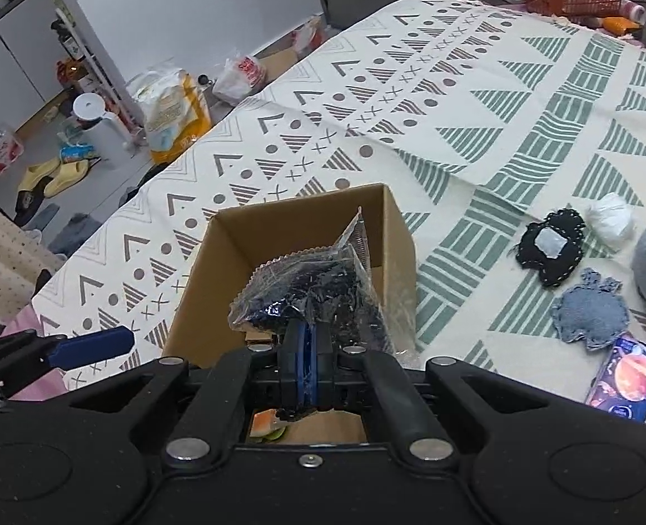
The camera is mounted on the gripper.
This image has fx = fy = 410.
Is the white ball @ column 609, row 216 nearer the camera than the small printed packet @ column 629, row 377 is?

Nope.

How far is point column 625, row 247 from the small printed packet @ column 629, row 377 in millimeters? Roughly is fine. Number only.

125

Between point column 384, row 1 and point column 625, row 247, which is nearer the lens?

point column 625, row 247

